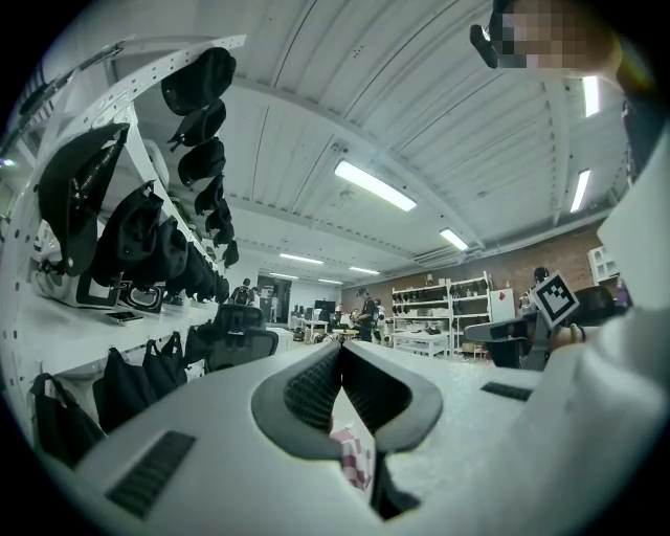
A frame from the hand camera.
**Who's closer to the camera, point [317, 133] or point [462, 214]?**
point [317, 133]

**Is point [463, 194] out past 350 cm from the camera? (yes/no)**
No.

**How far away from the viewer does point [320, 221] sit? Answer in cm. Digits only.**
305

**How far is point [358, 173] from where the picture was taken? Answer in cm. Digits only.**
148

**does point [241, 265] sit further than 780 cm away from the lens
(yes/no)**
No.

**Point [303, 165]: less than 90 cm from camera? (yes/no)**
No.

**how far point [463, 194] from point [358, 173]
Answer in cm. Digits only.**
177

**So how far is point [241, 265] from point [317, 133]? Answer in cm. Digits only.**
402

